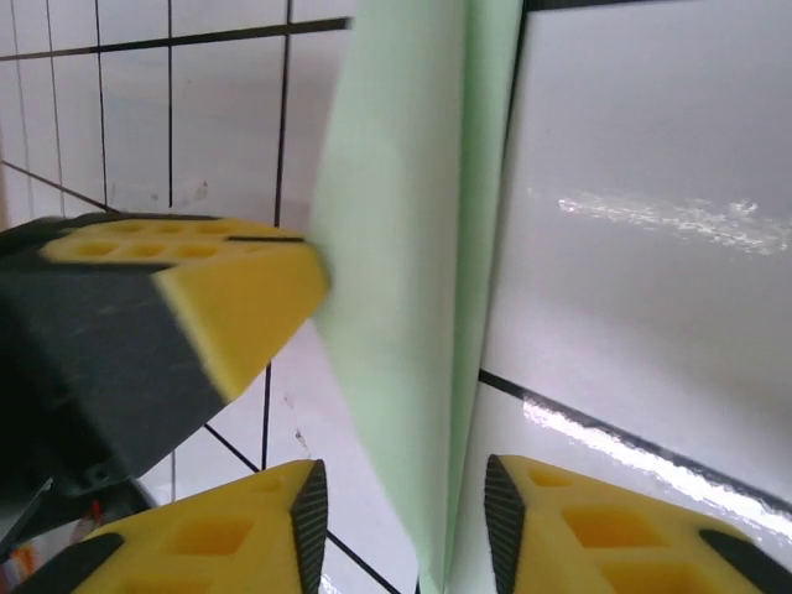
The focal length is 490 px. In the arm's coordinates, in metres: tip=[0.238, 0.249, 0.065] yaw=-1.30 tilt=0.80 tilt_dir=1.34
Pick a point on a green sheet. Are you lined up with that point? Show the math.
Green sheet: at (405, 207)
Where the gripper would land if lowered vertically: (543, 406)
Gap right in the picture ≈ -0.022 m
Gap up in the picture ≈ 0.054 m
Picture right, in the arm's axes = (cos(yaw), sin(yaw)) = (cos(-1.30), sin(-1.30)) = (0.267, -0.964)
Picture up, in the arm's axes = (-sin(yaw), cos(yaw)) = (0.964, 0.267)
Move = gap right · picture right + gap up · picture up = -0.022 · (0.267, -0.964) + 0.054 · (0.964, 0.267) = (0.046, 0.036) m
Target = tip + move = (0.238, 0.249) + (0.046, 0.036) = (0.284, 0.285) m
Length of the move = √(0.046² + 0.036²) = 0.058 m
Lined up (within 0.02 m)? 0.058 ≥ 0.02, so no
